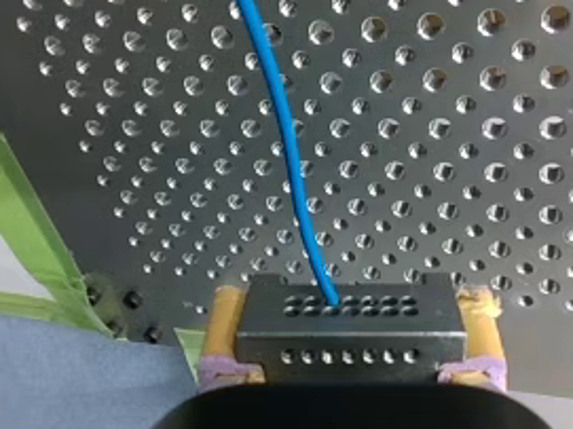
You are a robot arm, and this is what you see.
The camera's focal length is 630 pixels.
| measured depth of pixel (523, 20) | 20.0 cm |
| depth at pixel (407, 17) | 21.4 cm |
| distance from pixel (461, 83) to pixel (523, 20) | 3.0 cm |
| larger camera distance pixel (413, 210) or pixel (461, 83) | pixel (413, 210) |
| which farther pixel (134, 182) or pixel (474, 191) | pixel (134, 182) |
